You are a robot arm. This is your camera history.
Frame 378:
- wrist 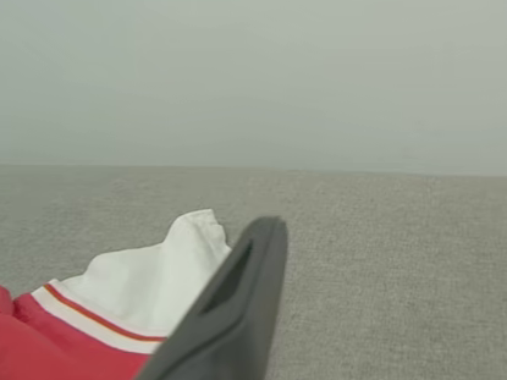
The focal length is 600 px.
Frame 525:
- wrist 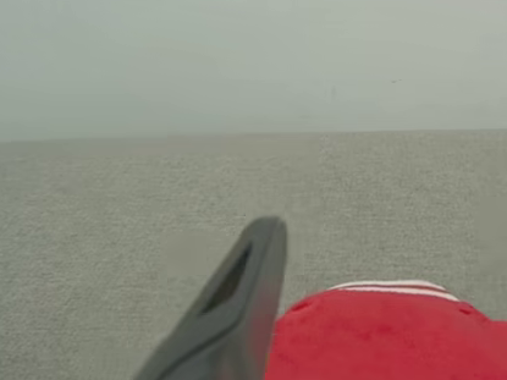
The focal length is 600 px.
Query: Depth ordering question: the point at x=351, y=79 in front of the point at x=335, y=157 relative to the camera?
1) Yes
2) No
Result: 2) No
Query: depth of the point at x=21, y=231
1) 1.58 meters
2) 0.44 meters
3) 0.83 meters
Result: 2) 0.44 meters
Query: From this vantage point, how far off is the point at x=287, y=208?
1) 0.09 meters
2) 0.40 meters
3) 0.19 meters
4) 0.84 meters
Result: 2) 0.40 meters
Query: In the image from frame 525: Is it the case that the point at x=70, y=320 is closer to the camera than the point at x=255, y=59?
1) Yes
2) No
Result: 1) Yes
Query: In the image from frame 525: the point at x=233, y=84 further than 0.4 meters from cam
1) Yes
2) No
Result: 1) Yes
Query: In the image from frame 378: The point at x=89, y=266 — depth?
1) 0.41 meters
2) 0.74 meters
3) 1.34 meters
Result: 1) 0.41 meters
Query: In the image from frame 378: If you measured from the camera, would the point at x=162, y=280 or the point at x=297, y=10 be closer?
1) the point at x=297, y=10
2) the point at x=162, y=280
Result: 2) the point at x=162, y=280
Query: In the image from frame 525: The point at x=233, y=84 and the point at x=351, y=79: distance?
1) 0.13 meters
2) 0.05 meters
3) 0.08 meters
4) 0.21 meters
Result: 1) 0.13 meters
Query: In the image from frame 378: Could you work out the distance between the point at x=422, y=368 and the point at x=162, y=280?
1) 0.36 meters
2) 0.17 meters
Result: 2) 0.17 meters
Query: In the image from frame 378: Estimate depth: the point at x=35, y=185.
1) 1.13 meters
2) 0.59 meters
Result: 2) 0.59 meters
